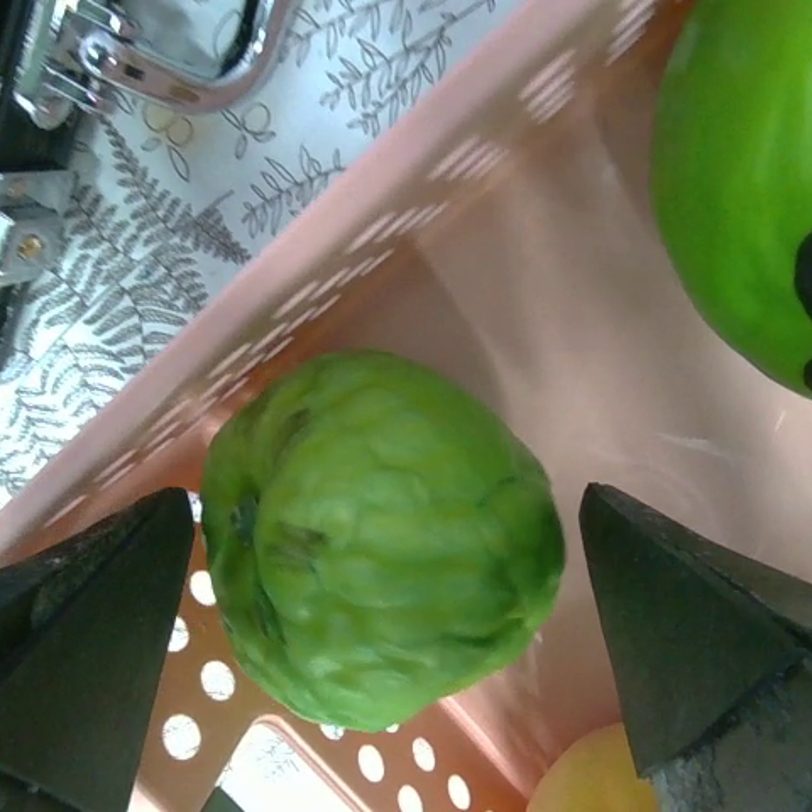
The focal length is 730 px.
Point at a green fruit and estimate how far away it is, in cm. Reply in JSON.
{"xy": [384, 525], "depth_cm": 10.8}
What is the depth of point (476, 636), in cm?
11.5
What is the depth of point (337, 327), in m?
0.18
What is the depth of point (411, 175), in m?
0.09
